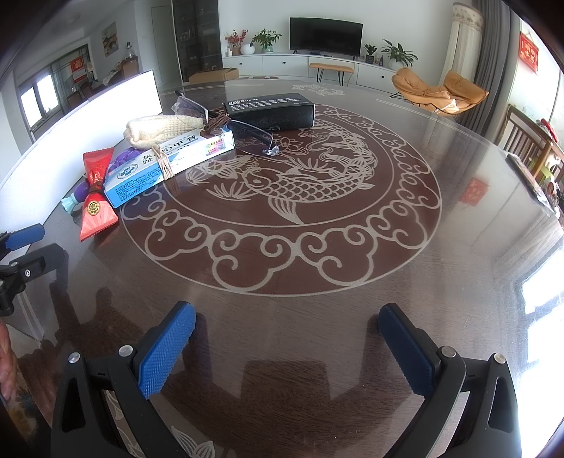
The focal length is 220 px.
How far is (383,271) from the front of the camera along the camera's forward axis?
0.427ft

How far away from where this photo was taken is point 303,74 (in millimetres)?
2100

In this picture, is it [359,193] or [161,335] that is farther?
[359,193]

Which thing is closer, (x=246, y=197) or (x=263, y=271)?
(x=263, y=271)

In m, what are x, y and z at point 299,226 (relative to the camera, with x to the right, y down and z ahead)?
(0.009, -0.011, 0.151)

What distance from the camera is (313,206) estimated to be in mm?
163

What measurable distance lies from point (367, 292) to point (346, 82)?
9.170 feet

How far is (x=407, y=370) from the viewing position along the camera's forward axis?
68 millimetres

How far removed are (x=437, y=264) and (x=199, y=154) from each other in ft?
0.76

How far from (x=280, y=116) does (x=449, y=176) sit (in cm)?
21.9

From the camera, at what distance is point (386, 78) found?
1802 mm

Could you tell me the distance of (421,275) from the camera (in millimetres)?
127

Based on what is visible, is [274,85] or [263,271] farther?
[274,85]

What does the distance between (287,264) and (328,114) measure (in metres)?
0.26

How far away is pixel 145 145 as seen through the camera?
0.20 meters

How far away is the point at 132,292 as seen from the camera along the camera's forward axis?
0.12 m

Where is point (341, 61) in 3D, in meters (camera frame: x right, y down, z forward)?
(0.647, -2.107, 1.823)

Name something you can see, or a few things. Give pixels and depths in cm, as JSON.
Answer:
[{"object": "worktop", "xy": [458, 211], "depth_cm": 16.7}]
